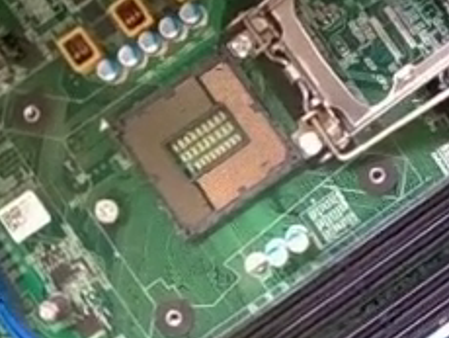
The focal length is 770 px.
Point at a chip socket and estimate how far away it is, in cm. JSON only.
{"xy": [204, 141], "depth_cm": 23.4}
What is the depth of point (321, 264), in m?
0.23
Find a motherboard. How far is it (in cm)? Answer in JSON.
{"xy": [51, 196], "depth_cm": 23.3}
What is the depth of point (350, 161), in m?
0.24
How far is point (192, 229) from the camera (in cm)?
23.1
